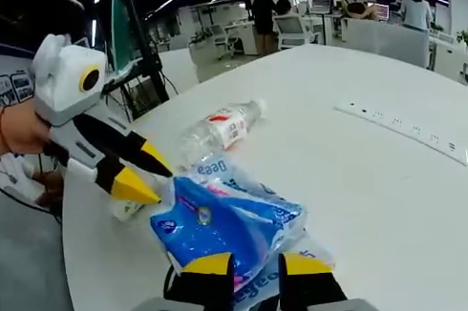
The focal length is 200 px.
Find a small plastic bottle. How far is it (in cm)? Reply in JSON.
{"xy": [213, 135], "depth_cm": 28.7}
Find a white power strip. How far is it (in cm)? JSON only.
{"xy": [391, 121], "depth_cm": 30.6}
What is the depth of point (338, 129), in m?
0.314
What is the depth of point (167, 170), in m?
0.208
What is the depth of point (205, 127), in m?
0.290
